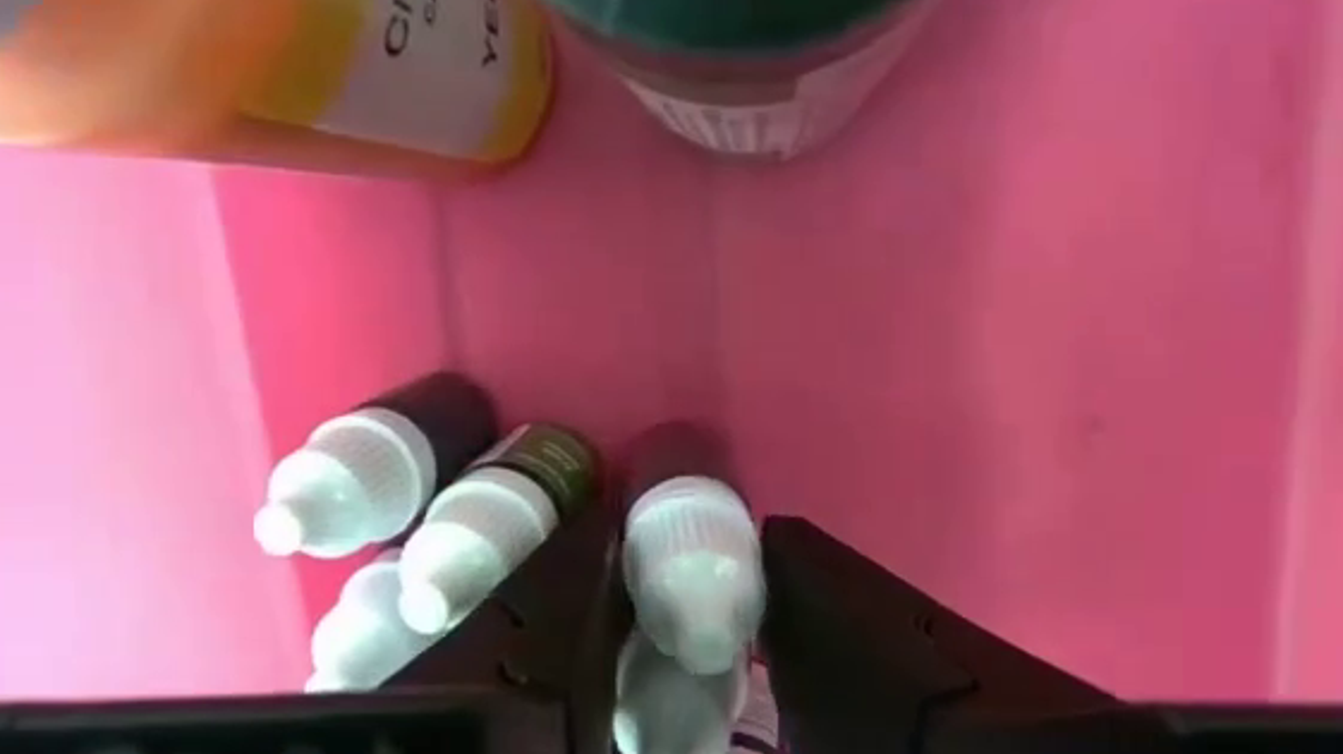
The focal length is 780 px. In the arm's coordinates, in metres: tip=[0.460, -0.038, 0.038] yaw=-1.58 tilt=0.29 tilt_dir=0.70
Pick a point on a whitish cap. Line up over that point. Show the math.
Whitish cap: pixel (690, 594)
Going straight down, the gripper lands at: (696, 539)
Gap right in the image ≈ 0.003 m
Gap up in the image ≈ 0.002 m
Image right, in the arm's axes = (cos(yaw), sin(yaw)) = (cos(-1.58), sin(-1.58)) = (-0.009, -1.000)
Image up, in the arm's axes = (-sin(yaw), cos(yaw)) = (1.000, -0.009)
Move = gap right · image right + gap up · image up = 0.003 · (-0.009, -1.000) + 0.002 · (1.000, -0.009) = (0.002, -0.003) m
Goal = tip + move = (0.460, -0.038) + (0.002, -0.003) = (0.462, -0.041) m
Length of the move = √(0.002² + (-0.003)²) = 0.004 m
Lined up before moving (within 0.02 m)? 0.004 < 0.02, so yes
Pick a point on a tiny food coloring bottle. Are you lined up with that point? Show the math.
Tiny food coloring bottle: pixel (685, 542)
Going straight down, the gripper lands at: (696, 539)
Gap right in the image ≈ 0.002 m
Gap up in the image ≈ 0.007 m
Image right, in the arm's axes = (cos(yaw), sin(yaw)) = (cos(-1.58), sin(-1.58)) = (-0.009, -1.000)
Image up, in the arm's axes = (-sin(yaw), cos(yaw)) = (1.000, -0.009)
Move = gap right · image right + gap up · image up = 0.002 · (-0.009, -1.000) + 0.007 · (1.000, -0.009) = (0.007, -0.002) m
Goal = tip + move = (0.460, -0.038) + (0.007, -0.002) = (0.467, -0.040) m
Length of the move = √(0.007² + (-0.002)²) = 0.007 m
Lined up (within 0.02 m)? 0.007 < 0.02, so yes
